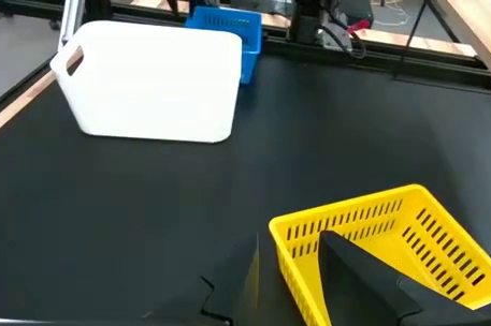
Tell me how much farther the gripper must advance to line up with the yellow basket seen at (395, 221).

0.20 m or so.

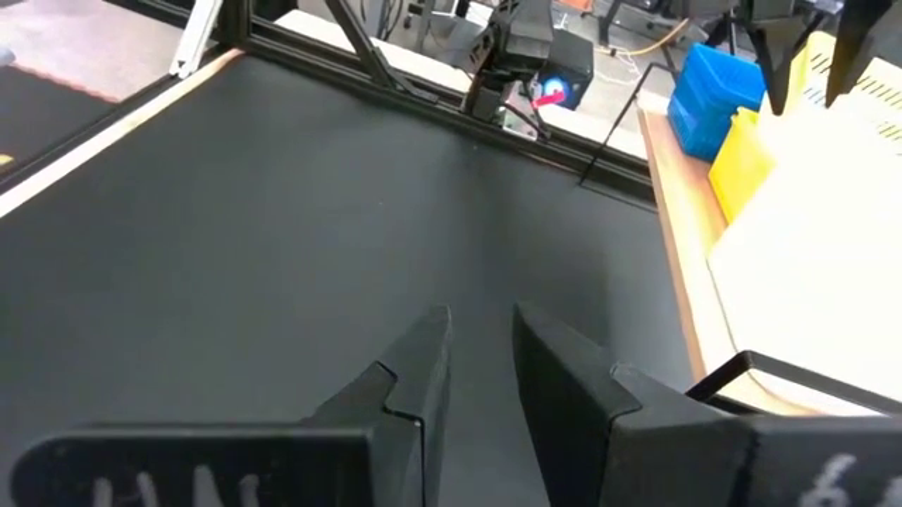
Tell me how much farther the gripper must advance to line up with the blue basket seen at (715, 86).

0.33 m or so.

